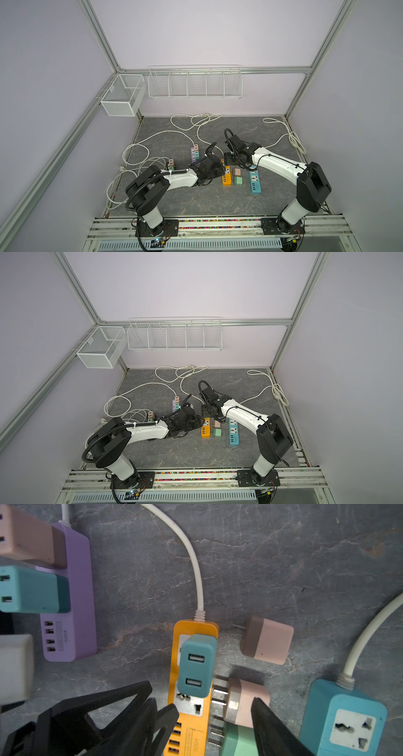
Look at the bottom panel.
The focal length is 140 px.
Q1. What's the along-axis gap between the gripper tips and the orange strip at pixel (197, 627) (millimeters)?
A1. 73 millimeters

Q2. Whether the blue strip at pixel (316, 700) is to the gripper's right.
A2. yes

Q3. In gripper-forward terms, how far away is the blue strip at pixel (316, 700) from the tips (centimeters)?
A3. 4.1 centimeters

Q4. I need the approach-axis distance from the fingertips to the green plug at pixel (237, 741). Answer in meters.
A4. 0.024 meters

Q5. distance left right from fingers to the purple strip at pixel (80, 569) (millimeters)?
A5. 159 millimeters left

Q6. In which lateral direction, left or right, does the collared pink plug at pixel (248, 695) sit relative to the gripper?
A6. right

